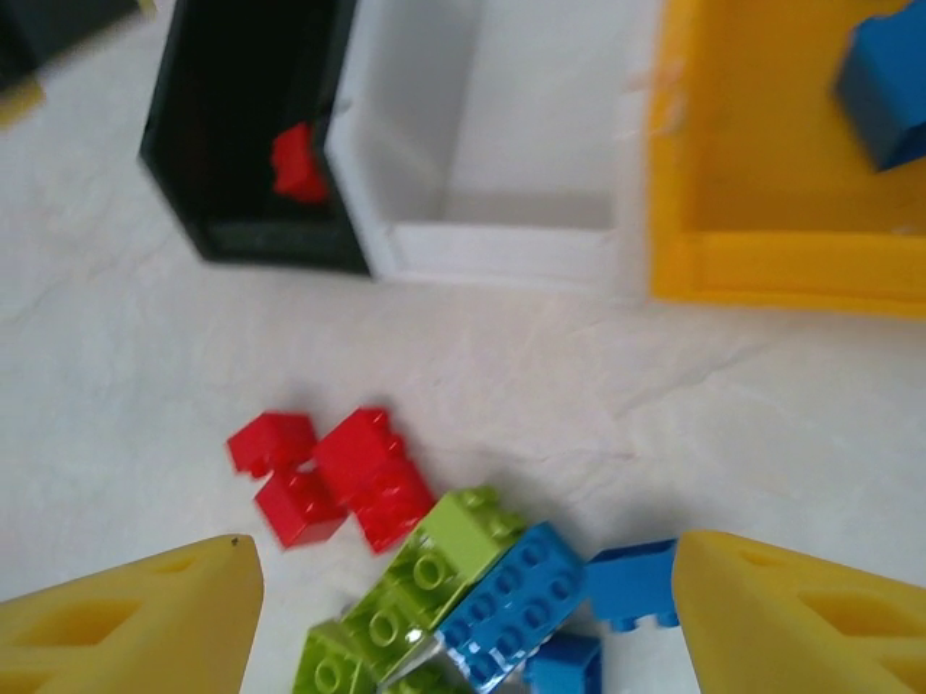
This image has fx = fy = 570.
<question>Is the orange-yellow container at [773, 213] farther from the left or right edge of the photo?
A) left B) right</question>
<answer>A</answer>
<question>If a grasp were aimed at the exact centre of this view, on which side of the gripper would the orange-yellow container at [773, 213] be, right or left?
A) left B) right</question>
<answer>B</answer>
